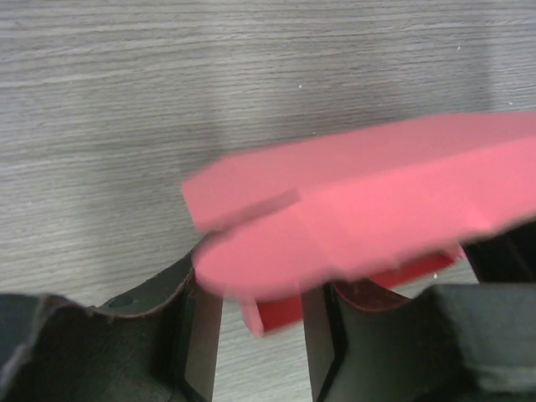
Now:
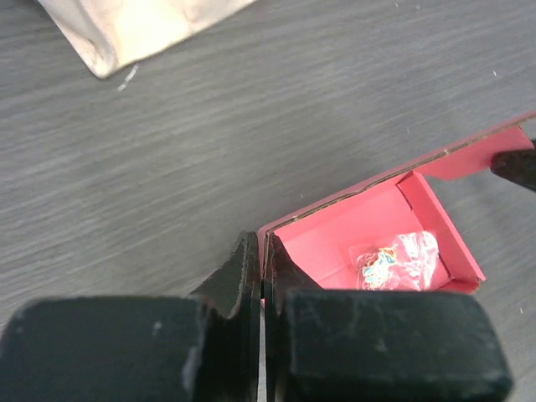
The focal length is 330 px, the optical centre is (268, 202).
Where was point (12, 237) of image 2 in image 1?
out of view
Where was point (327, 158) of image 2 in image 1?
[347, 49]
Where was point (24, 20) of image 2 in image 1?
out of view
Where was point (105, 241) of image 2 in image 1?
[19, 61]
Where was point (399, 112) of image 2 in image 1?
[459, 20]
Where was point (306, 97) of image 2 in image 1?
out of view
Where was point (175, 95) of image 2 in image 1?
out of view
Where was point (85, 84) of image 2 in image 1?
out of view
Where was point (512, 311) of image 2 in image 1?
hidden
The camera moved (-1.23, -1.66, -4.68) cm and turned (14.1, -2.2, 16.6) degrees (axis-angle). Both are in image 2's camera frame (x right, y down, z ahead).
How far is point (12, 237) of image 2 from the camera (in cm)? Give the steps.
Match in image 1: out of view, so can't triangulate
Depth: about 19.2 cm
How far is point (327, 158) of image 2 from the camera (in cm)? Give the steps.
Match in image 1: (347, 49)
Lens distortion: small
Corrected for the turn = (347, 49) rotated by (-14.1, 2.2, -16.6) degrees = (321, 121)
Disparity in y = 121 - 158 = -37 px
Pixels from centre = 121 - 202 = -81 px
Depth = (focal length * move down - pixels from centre * move ahead) / disparity = (330 * (-1.66) - (-81) * (-4.68)) / (-37) = (-547.8 - 379.08) / (-37) = -926.88 / (-37) = 25.1 cm
